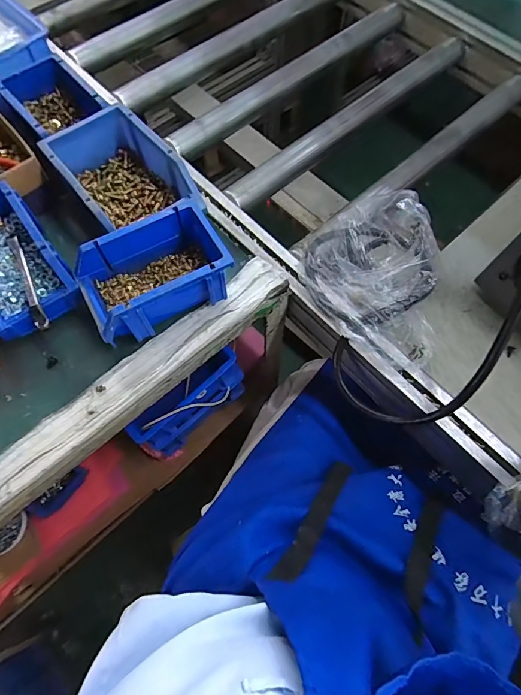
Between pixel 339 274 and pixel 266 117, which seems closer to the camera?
pixel 339 274

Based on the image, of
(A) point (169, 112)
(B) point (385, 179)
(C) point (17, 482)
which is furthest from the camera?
(A) point (169, 112)

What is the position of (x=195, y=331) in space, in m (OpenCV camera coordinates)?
(-0.076, -0.019, 0.452)

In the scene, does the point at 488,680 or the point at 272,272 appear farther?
the point at 272,272

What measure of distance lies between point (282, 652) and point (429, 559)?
0.974 feet

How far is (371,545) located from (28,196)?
23.76 inches

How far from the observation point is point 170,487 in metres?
1.059

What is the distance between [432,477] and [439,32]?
33.71 inches

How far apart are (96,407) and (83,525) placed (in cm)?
41.3

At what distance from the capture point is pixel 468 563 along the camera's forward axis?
0.454m

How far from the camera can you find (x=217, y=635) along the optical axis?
24.8 centimetres

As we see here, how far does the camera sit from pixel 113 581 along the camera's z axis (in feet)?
3.282

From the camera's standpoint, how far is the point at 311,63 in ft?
2.328

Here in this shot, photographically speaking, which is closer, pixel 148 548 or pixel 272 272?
pixel 272 272

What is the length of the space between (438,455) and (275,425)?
0.220 meters

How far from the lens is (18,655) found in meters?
0.853

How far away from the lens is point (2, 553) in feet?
2.186

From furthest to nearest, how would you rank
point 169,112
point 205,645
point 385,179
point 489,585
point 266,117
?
point 266,117, point 169,112, point 385,179, point 489,585, point 205,645

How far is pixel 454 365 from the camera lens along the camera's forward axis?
1.543 feet

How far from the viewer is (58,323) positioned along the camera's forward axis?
18.00 inches

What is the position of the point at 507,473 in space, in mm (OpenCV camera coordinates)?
(269, 138, 421)

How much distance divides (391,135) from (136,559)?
1626 millimetres

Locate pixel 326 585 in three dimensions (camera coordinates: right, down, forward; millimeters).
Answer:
(63, 227, 368)
